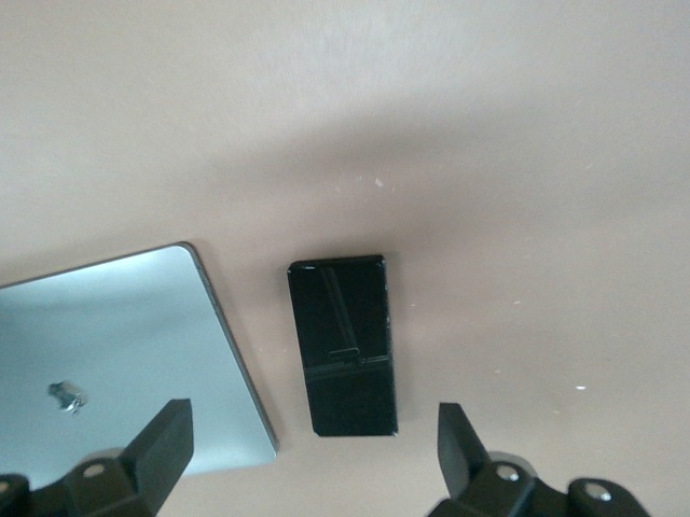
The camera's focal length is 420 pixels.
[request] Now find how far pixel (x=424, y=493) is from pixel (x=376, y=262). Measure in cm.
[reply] Close to 24.3 cm.
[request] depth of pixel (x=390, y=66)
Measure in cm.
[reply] Pixel (x=390, y=66) sits about 25.9 cm away.
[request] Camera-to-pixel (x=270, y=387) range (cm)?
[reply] 35.6 cm from the camera.
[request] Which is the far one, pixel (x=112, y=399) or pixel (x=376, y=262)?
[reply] pixel (x=112, y=399)
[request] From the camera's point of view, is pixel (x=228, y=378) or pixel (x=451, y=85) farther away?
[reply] The farther one is pixel (x=228, y=378).
